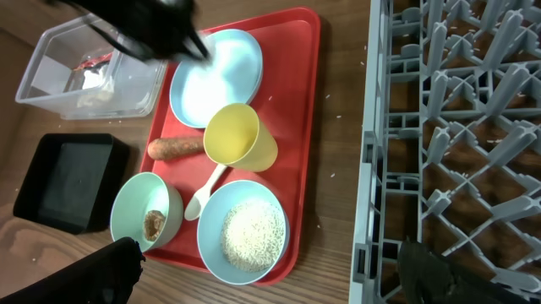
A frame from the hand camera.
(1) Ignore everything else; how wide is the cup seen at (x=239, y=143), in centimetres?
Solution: The cup seen at (x=239, y=143) is roughly 7.5 cm across.
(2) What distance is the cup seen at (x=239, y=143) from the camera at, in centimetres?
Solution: In camera coordinates, the cup seen at (x=239, y=143) has a depth of 37.1 cm.
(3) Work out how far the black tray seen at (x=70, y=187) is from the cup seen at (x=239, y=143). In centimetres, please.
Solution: The black tray seen at (x=70, y=187) and the cup seen at (x=239, y=143) sit about 43.2 cm from each other.
